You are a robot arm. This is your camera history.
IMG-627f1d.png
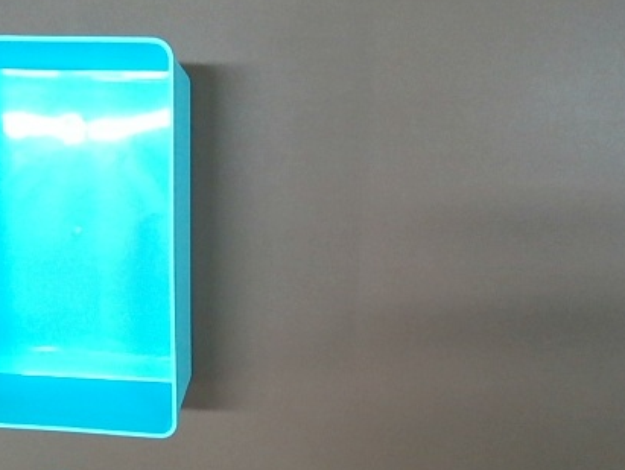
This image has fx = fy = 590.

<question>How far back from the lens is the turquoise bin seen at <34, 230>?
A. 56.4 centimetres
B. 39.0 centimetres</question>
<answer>A</answer>
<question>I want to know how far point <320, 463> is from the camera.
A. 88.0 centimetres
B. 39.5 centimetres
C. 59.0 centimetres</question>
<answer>C</answer>
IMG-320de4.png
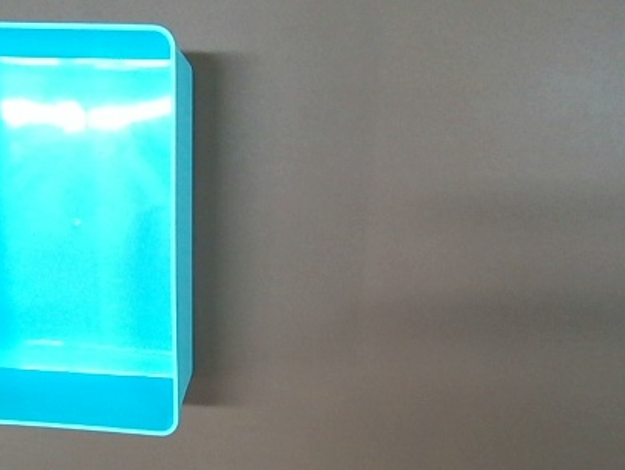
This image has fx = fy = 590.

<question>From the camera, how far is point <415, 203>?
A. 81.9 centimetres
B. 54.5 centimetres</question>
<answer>B</answer>
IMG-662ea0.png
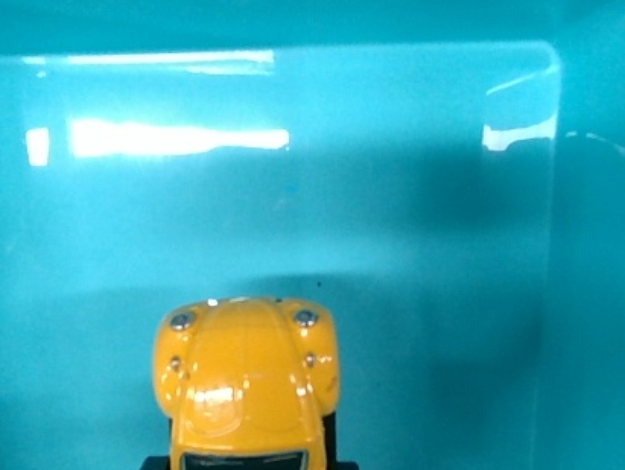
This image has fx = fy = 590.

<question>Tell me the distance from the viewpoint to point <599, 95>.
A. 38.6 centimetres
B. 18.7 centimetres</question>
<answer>B</answer>
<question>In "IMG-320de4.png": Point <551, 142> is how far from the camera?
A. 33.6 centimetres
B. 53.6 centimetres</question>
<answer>B</answer>
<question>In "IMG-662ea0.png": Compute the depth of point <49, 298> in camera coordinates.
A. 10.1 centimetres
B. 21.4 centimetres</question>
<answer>B</answer>
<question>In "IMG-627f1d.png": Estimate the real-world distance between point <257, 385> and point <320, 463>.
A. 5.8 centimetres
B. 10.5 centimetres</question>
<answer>B</answer>
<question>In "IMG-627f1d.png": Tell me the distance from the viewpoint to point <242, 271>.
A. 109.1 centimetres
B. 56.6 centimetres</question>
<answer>B</answer>
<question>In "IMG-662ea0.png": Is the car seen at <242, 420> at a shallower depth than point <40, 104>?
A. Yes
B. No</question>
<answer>A</answer>
